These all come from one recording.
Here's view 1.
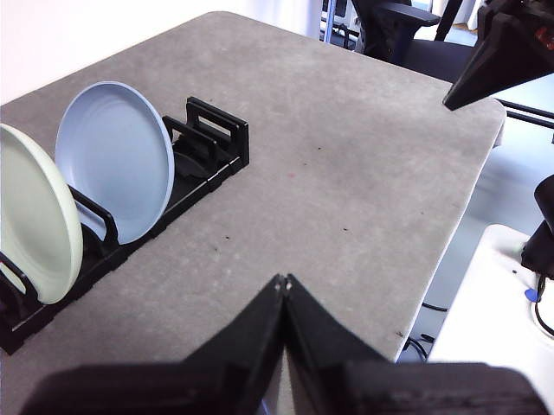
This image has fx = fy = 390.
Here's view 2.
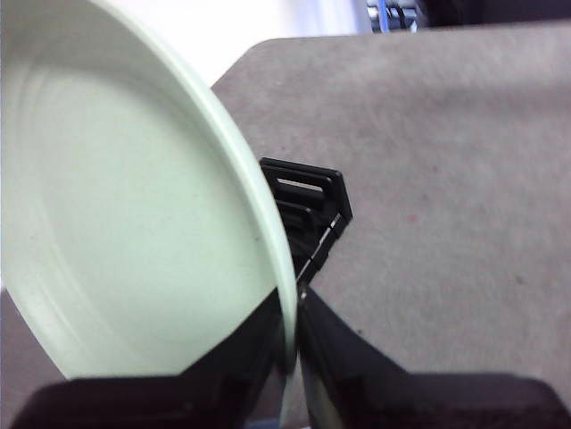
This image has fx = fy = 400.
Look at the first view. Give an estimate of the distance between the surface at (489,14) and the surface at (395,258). Approx. 31.9 cm.
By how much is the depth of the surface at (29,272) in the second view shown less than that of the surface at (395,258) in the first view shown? 32.6 cm.
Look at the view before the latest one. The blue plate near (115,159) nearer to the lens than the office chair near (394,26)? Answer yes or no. Yes.
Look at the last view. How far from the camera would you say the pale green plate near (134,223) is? Approx. 15.7 cm.
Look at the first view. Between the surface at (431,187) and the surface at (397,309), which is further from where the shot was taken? The surface at (431,187).
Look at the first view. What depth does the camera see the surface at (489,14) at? Approx. 27.4 cm.
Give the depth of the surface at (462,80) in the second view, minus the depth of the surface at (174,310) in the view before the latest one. 18.7 cm.
